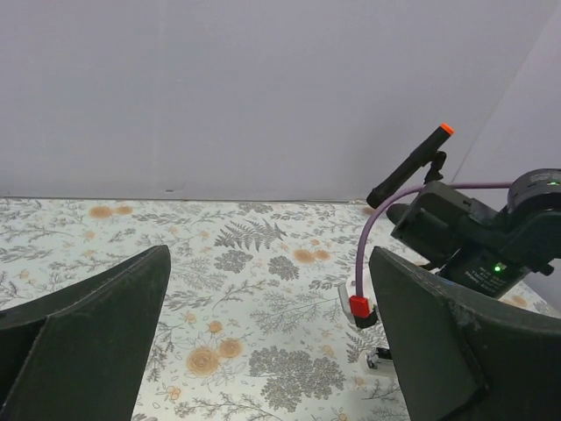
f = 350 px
Depth to pixel (47, 153), please. A rough figure will do.
618 millimetres

Guess how far pixel (368, 403) is from the lens. A rough figure will do.
443 millimetres

Pixel (134, 397) is less than 300 millimetres from camera, true? Return a boolean.
True

Based on this photo, what's the distance between pixel (84, 151) and pixel (134, 397)? A rough figure will do.
631 millimetres

Can you tell how far pixel (128, 304) is from the camera? A rough figure will do.
108 millimetres

Pixel (193, 102) or pixel (222, 375), which one's closer?
Pixel (222, 375)

camera to pixel (84, 151) distance pls
A rough figure will do.
636 millimetres

